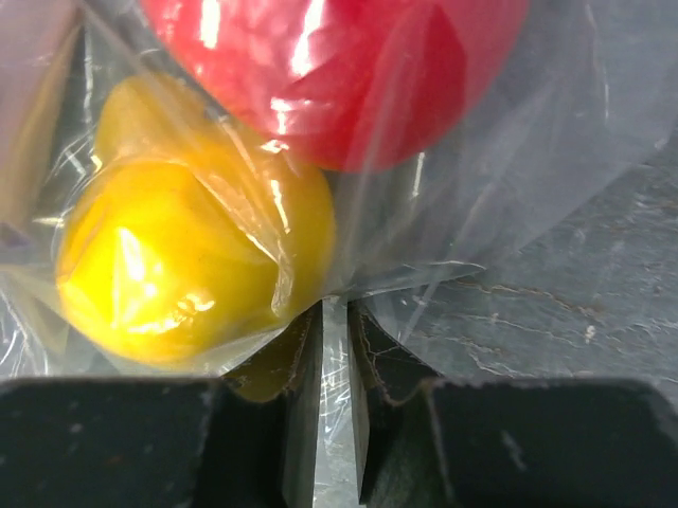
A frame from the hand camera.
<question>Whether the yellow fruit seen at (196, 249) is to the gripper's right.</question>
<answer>No</answer>
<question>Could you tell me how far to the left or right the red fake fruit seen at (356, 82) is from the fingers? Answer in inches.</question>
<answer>0.2 to the right</answer>
